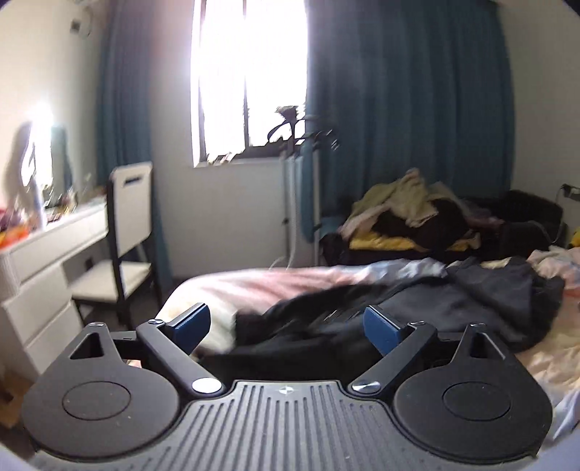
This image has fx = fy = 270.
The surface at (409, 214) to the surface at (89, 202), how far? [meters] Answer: About 1.71 m.
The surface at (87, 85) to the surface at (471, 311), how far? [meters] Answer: About 2.18 m.
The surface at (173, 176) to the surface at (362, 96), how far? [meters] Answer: About 1.32 m.
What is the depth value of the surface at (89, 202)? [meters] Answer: About 1.21 m.
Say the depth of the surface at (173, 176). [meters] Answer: About 1.69 m.
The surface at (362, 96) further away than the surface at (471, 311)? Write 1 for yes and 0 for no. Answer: 1
